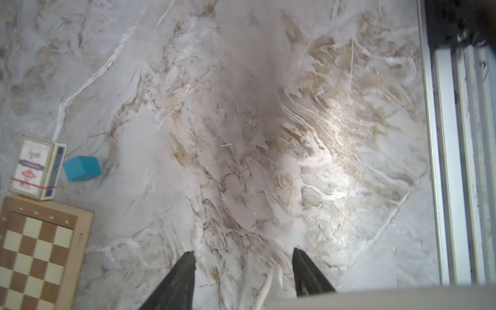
Q: Measuring x from the photo's centre, increasing to the right, is the wooden chessboard at (42, 254)'s horizontal error negative or positive?
a) negative
b) positive
A: a
Q: Turning the photo upside down by flipping it top to bottom, on which side would the small teal cube at (81, 168) appear, left or right?
a) left
b) right
A: a
Q: To tow the small teal cube at (81, 168) closer to the centre of the photo, which side of it should the rope be tied to, right or left?
a) right
b) left
A: a
